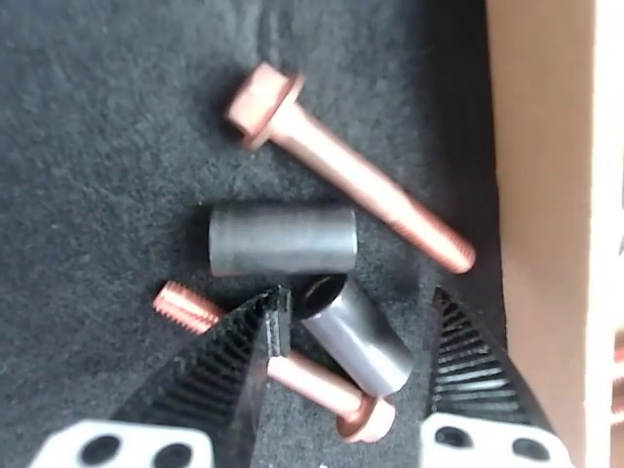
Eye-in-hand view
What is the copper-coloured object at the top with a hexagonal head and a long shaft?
A flanged hex bolt
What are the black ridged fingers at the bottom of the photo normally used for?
They are used to grip and hold objects.
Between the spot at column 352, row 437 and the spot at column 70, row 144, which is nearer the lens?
the spot at column 70, row 144
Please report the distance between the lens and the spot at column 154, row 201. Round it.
13 centimetres
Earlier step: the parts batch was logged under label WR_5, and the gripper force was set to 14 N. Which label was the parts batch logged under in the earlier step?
The parts batch was logged under label WR_5.
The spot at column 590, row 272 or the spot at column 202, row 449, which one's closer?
the spot at column 202, row 449
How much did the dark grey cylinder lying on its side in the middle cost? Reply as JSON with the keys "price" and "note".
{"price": null, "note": "The price can't be told from the photo."}
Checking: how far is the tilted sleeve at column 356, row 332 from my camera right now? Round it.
14 centimetres
